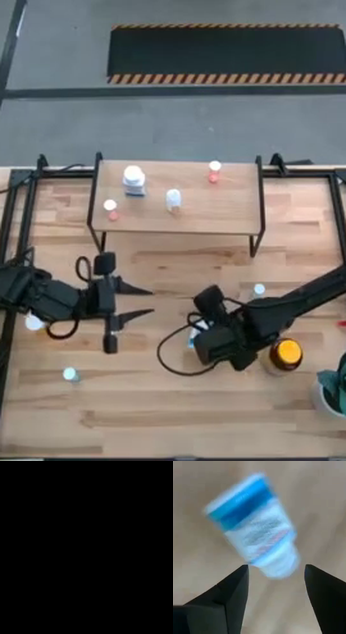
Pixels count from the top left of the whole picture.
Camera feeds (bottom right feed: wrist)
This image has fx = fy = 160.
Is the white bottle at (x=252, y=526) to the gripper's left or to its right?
Left

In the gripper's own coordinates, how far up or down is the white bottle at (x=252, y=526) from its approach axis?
Up: 2.9 cm

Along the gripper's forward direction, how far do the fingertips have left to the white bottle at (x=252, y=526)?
2.1 cm

